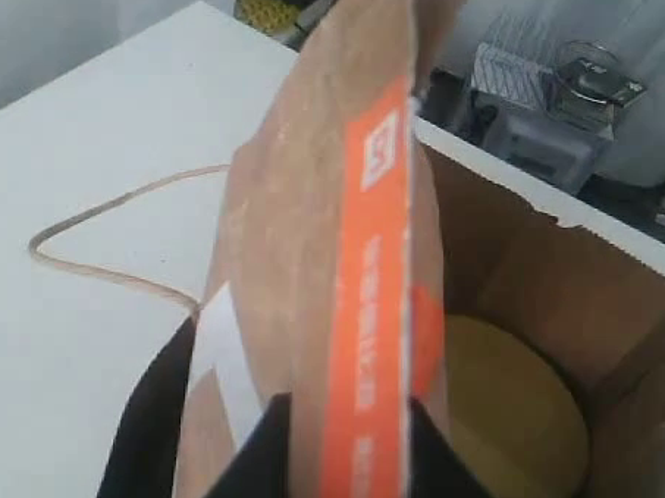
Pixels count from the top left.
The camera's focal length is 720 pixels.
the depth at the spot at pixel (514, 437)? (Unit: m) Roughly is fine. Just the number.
0.3
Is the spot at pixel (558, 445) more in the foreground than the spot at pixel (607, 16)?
yes
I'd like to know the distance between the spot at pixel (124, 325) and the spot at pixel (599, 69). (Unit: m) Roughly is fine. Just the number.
1.7
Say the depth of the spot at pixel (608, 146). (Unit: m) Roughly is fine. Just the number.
1.9
